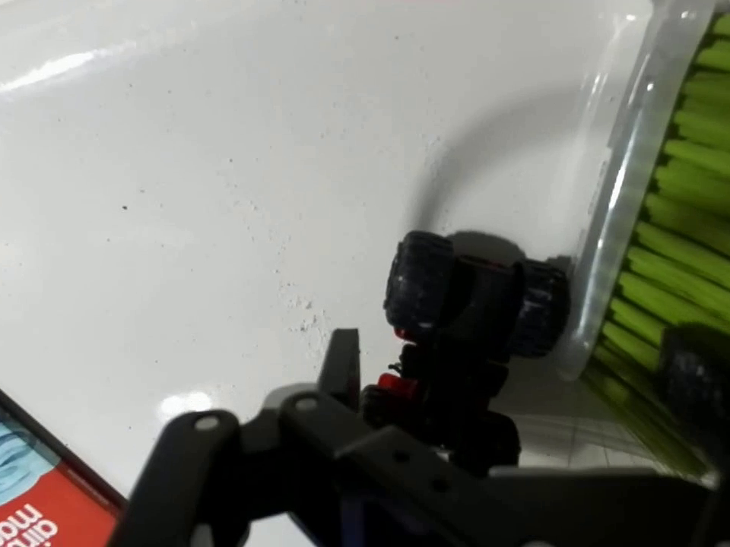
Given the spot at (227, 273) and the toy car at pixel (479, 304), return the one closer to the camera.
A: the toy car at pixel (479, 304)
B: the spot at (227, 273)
A: the toy car at pixel (479, 304)
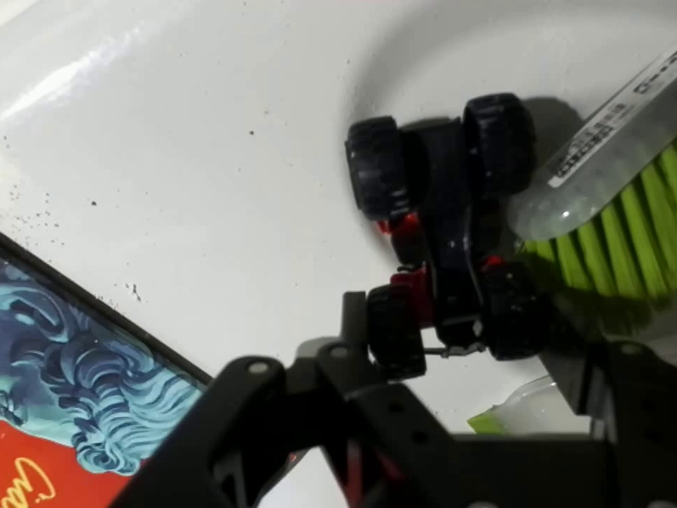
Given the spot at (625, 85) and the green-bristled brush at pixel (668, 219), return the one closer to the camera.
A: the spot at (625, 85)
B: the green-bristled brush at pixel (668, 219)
B: the green-bristled brush at pixel (668, 219)
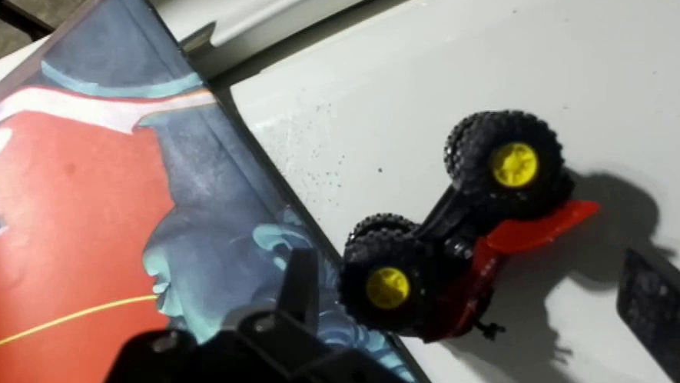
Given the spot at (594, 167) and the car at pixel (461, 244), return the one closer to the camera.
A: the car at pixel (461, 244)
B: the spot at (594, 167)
A: the car at pixel (461, 244)
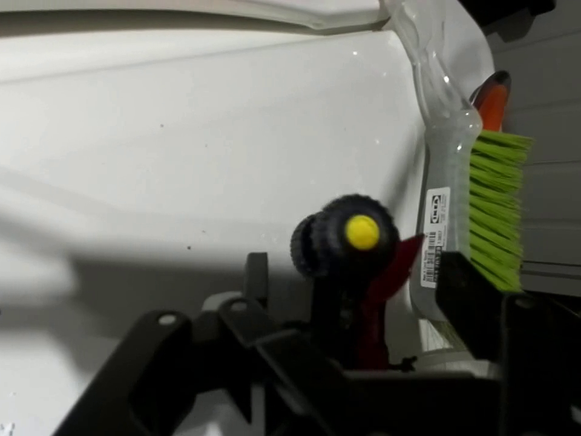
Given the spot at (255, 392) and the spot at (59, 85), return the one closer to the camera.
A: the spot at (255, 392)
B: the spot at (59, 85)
A: the spot at (255, 392)
